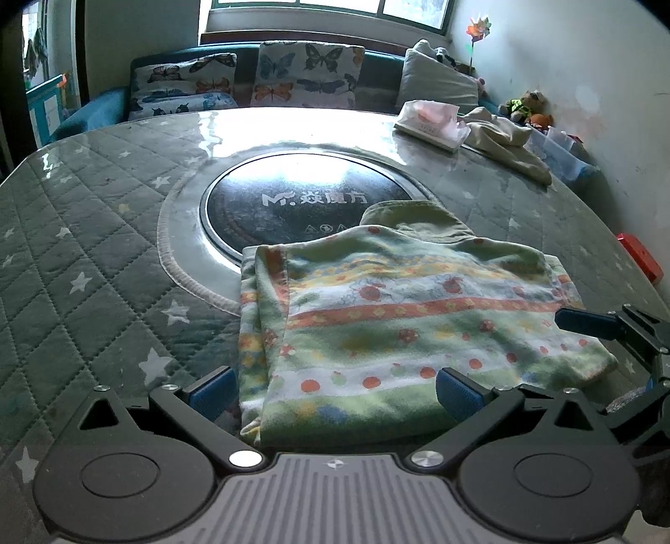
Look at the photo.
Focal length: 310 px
(1) Does the photo show a patterned garment?
Solution: yep
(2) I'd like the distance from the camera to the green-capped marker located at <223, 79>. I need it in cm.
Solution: not in the image
(3) Point to a round black hotplate, then give the depth in cm.
Solution: <301, 205>, 30.8 cm
(4) Any idea how far pixel <471, 50> is from pixel <194, 468>? I need it in cm.
Solution: 296.8
